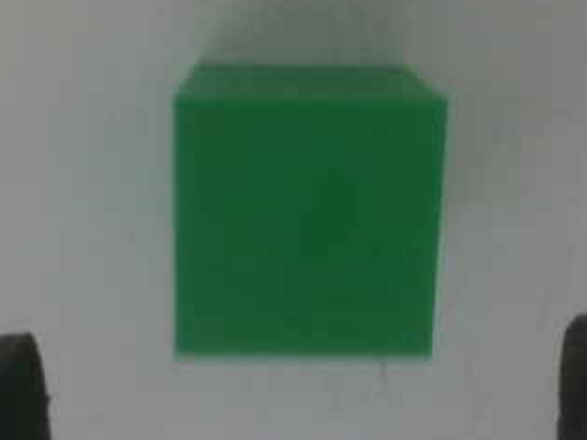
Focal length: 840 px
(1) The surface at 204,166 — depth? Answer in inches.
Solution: 6
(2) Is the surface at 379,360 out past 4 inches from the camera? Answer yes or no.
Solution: yes
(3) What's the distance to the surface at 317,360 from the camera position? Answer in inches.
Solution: 9
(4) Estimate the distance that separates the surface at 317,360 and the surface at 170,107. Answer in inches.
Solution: 3
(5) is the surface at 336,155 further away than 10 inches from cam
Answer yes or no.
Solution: no
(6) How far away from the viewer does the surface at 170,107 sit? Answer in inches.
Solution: 8
